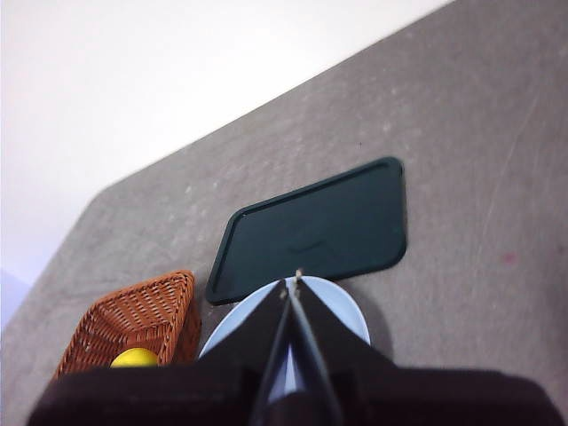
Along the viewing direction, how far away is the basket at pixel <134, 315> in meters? Approx. 0.547 metres.
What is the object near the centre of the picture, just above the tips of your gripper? It is a dark green, rectangular tray with rounded corners.
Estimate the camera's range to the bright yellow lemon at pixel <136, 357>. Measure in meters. Approx. 0.444 metres.
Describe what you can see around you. My dark gripper reaches in from the bottom of the view, over a pale round dish on a grey-brown surface. A dark green rectangular tray lies just beyond the dish, and a brown woven basket holding something yellow is at the lower left. The rest of the surface is mostly clear, with a pale background at the upper left.
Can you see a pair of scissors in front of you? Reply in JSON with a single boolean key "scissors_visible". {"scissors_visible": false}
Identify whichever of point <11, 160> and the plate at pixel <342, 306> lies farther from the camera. Point <11, 160>.
